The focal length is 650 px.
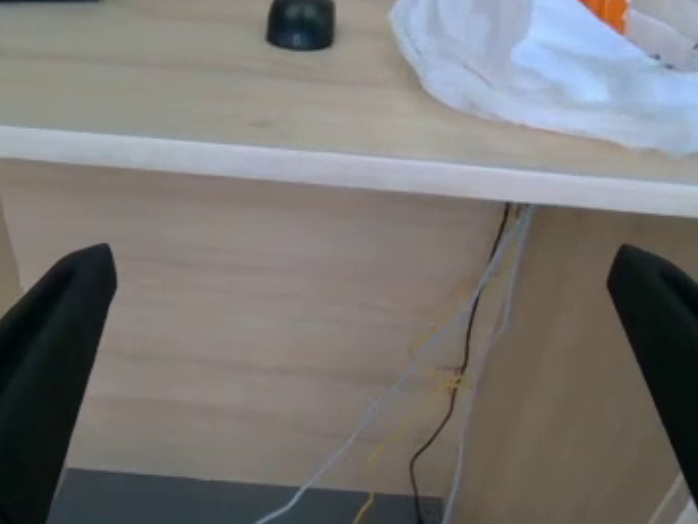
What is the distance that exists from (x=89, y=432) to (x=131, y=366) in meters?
0.211

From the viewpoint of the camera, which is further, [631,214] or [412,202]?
[412,202]

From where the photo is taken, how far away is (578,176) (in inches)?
14.02

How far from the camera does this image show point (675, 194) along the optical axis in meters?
0.362

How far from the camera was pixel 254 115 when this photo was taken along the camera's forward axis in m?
0.372

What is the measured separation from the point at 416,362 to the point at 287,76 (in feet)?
2.179

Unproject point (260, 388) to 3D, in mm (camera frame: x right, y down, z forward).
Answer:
(-153, 213, 1066)

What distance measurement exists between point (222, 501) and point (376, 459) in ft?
0.951

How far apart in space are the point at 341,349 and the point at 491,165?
0.685 m

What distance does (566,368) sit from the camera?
717mm

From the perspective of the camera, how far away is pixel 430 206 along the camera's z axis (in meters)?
0.860

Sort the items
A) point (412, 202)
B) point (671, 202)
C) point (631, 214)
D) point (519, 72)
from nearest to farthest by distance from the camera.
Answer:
point (519, 72) < point (671, 202) < point (631, 214) < point (412, 202)

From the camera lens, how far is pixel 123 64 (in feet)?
1.377

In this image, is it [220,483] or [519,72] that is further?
[220,483]

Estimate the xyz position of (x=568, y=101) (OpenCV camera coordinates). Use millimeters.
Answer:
(111, -82, 340)

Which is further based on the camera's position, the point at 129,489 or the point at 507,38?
the point at 129,489

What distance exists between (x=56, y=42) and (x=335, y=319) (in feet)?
1.992

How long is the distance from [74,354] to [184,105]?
29.5cm

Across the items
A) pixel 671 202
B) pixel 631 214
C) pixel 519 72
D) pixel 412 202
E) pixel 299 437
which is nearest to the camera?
pixel 519 72

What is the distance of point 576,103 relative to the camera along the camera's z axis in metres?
0.340

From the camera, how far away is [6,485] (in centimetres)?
8.0

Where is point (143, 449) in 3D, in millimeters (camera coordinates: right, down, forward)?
(-390, 353, 1178)

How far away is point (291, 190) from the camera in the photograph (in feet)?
2.794
